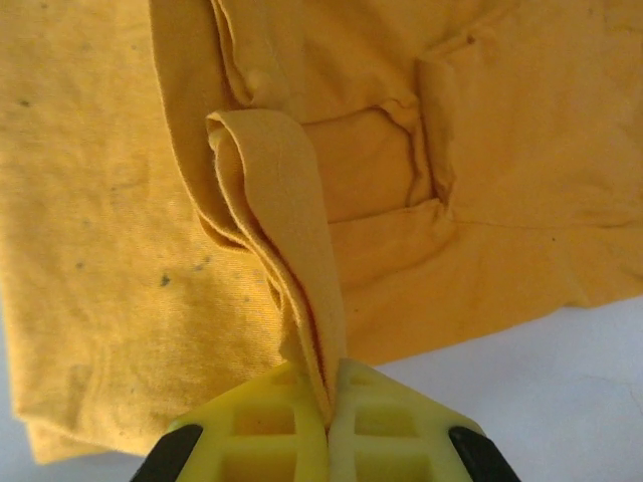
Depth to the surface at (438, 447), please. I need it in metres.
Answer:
Approximately 0.062 metres
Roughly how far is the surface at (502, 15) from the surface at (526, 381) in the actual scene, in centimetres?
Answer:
Approximately 23.2 centimetres
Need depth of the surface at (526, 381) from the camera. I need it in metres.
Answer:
Approximately 0.267 metres
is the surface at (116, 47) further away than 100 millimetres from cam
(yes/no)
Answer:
Yes
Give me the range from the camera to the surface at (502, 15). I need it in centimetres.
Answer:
Approximately 22.4 centimetres
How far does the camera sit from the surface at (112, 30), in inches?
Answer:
Approximately 7.1 inches
